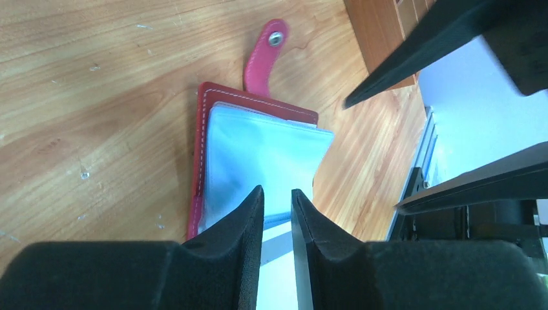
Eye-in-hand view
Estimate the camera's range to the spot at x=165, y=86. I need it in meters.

0.141 m

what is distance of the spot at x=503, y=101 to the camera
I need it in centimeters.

54.3 cm

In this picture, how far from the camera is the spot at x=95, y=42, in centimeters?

11.8 cm

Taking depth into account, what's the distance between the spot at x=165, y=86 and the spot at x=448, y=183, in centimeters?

14.2 cm

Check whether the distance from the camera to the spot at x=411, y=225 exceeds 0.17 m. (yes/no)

Yes

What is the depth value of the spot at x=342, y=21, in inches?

11.9 in

